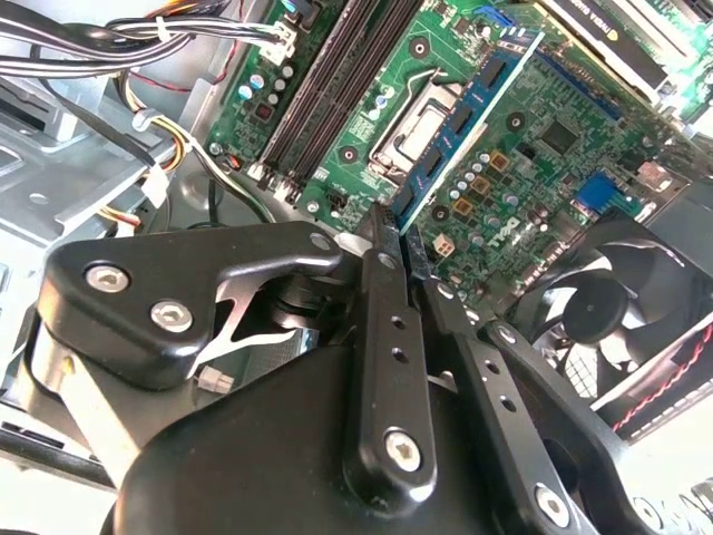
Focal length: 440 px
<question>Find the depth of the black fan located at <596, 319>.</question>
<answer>roughly 8.6 inches</answer>
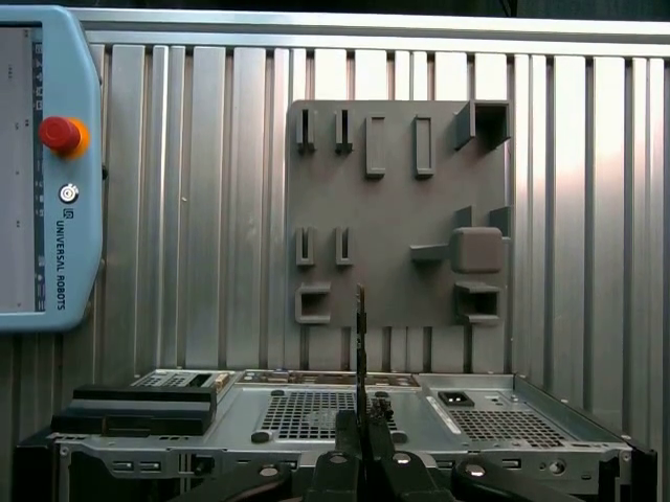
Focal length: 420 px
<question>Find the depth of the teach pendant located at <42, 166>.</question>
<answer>roughly 14.5 inches</answer>
